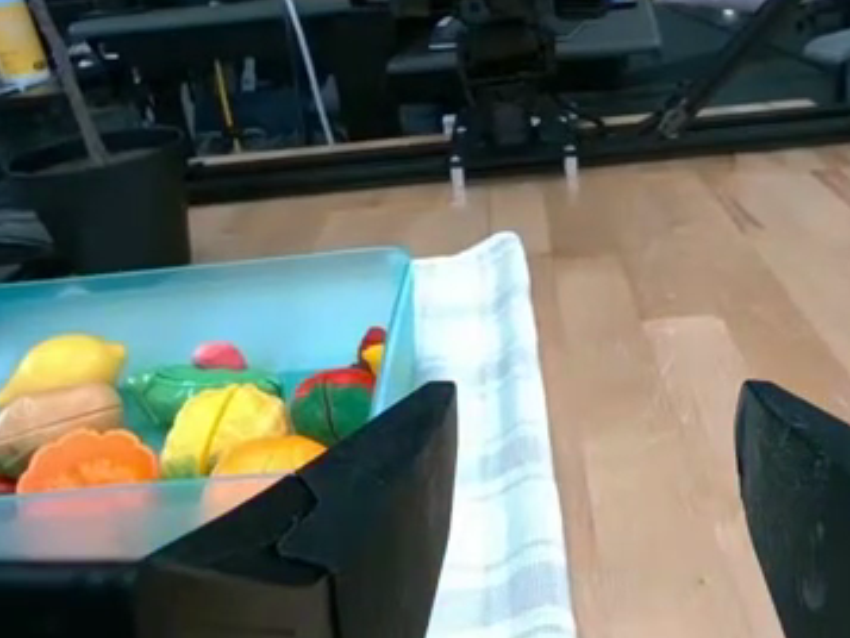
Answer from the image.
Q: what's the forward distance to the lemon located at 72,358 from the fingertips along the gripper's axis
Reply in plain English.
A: The fingertips would draw level with the lemon located at 72,358 after a forward move of 25 cm.
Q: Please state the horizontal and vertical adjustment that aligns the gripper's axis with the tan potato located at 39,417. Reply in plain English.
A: The end effector points straight at the tan potato located at 39,417 after shifting 24 cm left and 13 cm down.
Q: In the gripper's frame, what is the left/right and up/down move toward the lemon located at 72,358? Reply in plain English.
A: To line the gripper up with the lemon located at 72,358 in its own frame, it should move 24 cm left and 11 cm down.
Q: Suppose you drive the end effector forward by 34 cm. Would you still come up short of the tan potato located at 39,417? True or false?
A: false
